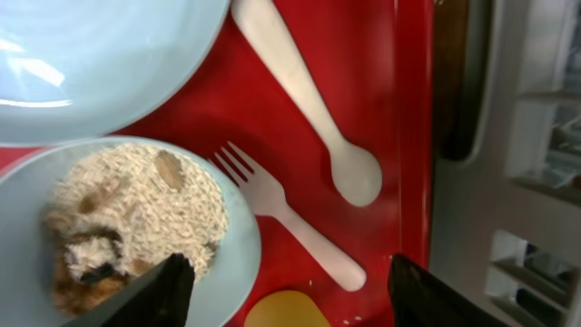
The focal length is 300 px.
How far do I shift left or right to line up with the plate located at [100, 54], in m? 0.090 m to the left
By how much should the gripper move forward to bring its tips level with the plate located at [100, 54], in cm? 7.6 cm
